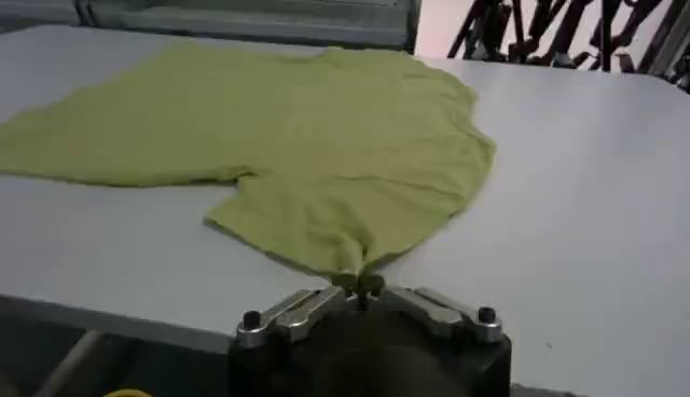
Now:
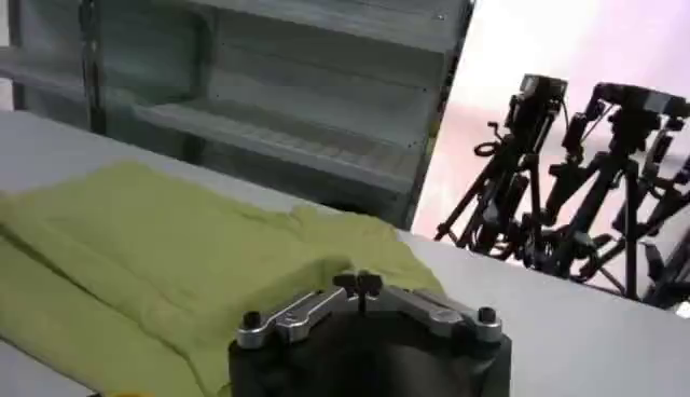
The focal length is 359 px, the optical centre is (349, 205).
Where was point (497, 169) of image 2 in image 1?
[481, 7]
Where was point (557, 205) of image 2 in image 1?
[539, 31]
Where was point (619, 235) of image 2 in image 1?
[596, 51]
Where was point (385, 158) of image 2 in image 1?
[374, 18]
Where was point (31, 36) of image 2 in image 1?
out of view
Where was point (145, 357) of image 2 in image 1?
[282, 126]
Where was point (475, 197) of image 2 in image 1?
[463, 43]
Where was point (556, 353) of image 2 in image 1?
[538, 100]
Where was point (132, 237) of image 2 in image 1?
[221, 83]
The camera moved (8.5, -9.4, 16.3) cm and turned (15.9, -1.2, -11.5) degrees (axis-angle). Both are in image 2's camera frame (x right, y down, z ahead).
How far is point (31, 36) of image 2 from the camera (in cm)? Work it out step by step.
Same point in image 1: out of view, so can't triangulate
Depth by eye ≈ 156.4 cm
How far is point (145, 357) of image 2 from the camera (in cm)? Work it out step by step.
Same point in image 1: (282, 126)
Lens distortion: small
With the camera's turn undone = (282, 126) rotated by (-15.9, 1.2, 11.5) degrees = (298, 216)
Disparity in x = 298 − 145 = 153 px
Pixels from centre = 298 − 349 = -51 px
Depth = (focal length × move right − pixels from centre × move ahead) ÷ disparity = (359 × 8.5 − (-51) × 16.3) ÷ 153 = (3051.5 − (-831.3)) ÷ 153 = 3882.8 ÷ 153 = 25.4 cm
